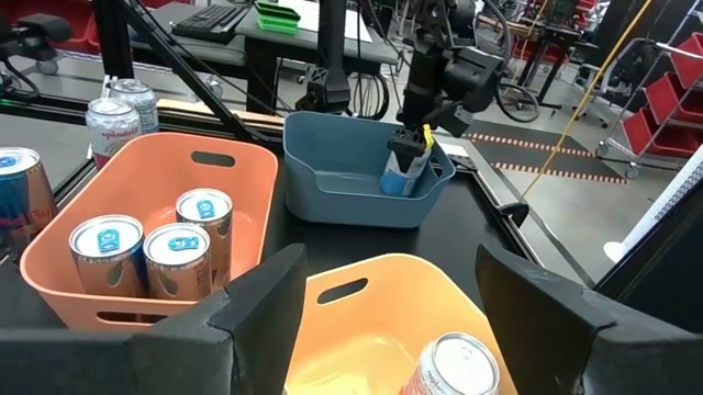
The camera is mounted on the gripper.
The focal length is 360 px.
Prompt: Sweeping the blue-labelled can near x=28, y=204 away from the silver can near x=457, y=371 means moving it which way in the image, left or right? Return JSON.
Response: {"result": "left"}

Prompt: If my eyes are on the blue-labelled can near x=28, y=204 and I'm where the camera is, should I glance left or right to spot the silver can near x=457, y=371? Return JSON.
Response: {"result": "right"}

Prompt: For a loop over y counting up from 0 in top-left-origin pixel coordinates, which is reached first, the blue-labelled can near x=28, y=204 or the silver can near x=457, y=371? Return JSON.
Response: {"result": "the blue-labelled can"}

